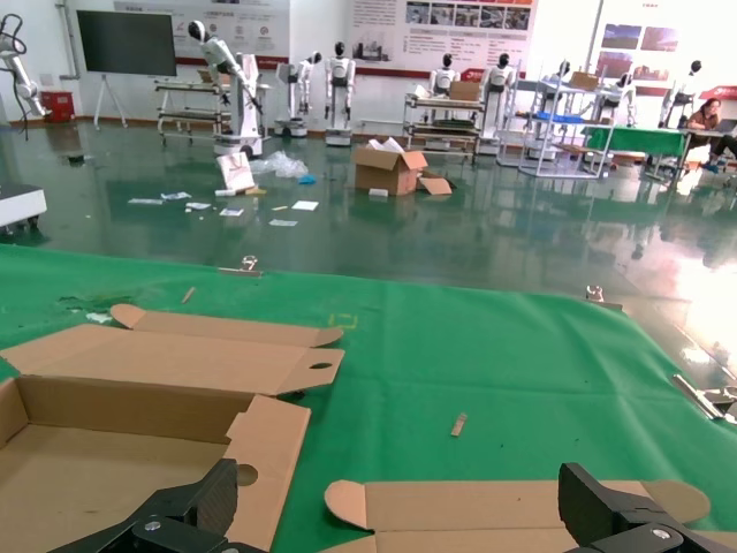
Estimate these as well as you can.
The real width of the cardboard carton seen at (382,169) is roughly 0.38 metres.
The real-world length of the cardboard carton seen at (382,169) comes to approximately 0.58 metres.
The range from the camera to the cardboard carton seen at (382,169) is 4.16 metres.
